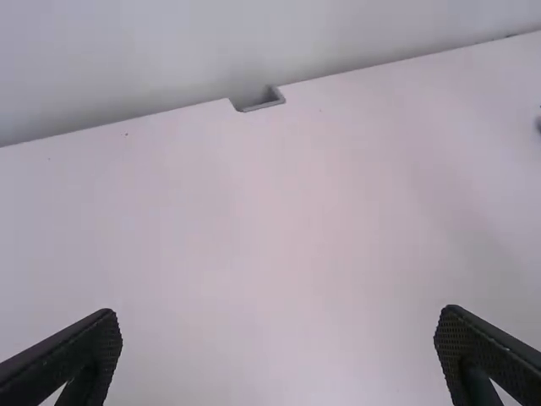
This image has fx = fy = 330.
> If I drew a straight line from the surface at (360, 299) to the surface at (291, 283), how long would it be?
~0.061 m
> Under 0.5 m from the camera, the surface at (182, 139)?
Yes
> At what distance from the camera does the surface at (101, 113) appear?
~0.360 m
> How far away from the viewer does the surface at (84, 249) sit?
~0.269 m
